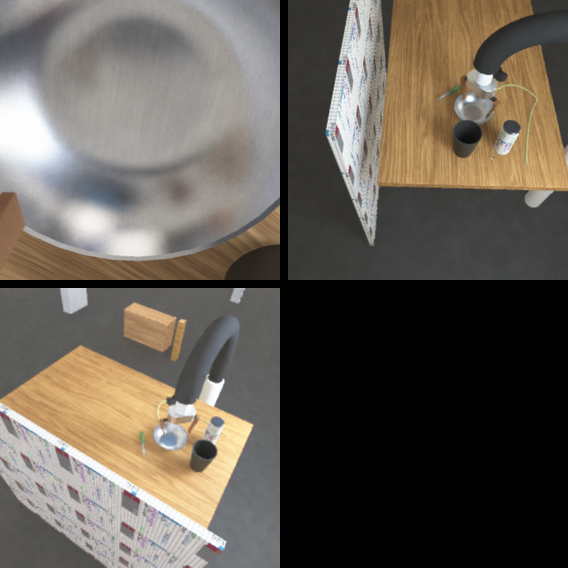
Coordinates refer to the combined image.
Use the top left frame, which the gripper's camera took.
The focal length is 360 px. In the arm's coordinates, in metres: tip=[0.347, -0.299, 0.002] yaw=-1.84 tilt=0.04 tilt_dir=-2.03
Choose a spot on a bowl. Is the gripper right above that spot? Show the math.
Bowl: pixel (150, 114)
Spot straight below the gripper: (171, 122)
Error right in the image ≈ -0.010 m
Error up in the image ≈ 0.005 m
Image right, in the arm's axes = (cos(yaw), sin(yaw)) = (cos(-1.84), sin(-1.84)) = (-0.266, -0.964)
Image up, in the arm's axes = (-sin(yaw), cos(yaw)) = (0.964, -0.266)
Move = error right · image right + error up · image up = -0.010 · (-0.266, -0.964) + 0.005 · (0.964, -0.266) = (0.007, 0.008) m
Target = tip + move = (0.347, -0.299) + (0.007, 0.008) = (0.354, -0.291) m
Distance to move = √(0.007² + 0.008²) = 0.011 m
Lined up (within 0.02 m)? 0.011 < 0.02, so yes
